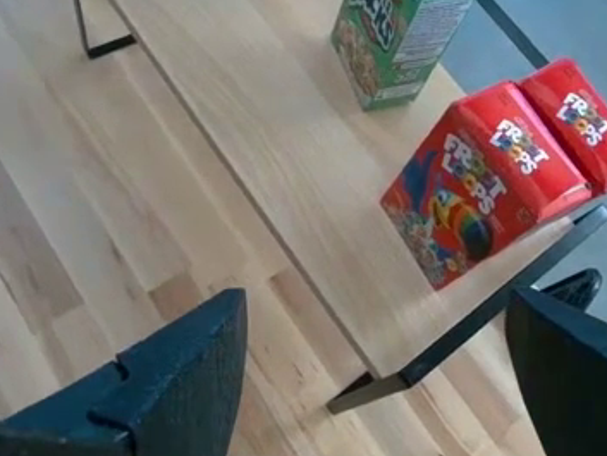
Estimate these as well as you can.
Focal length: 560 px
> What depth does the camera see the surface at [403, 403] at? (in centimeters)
approximately 48.5 centimeters
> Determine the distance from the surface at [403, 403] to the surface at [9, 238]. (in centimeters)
approximately 36.0 centimeters
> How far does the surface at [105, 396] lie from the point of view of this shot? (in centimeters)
approximately 6.7 centimeters
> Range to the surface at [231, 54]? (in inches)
approximately 16.0 inches
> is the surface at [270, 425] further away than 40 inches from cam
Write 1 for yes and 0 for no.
0
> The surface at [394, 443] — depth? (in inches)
approximately 18.5 inches
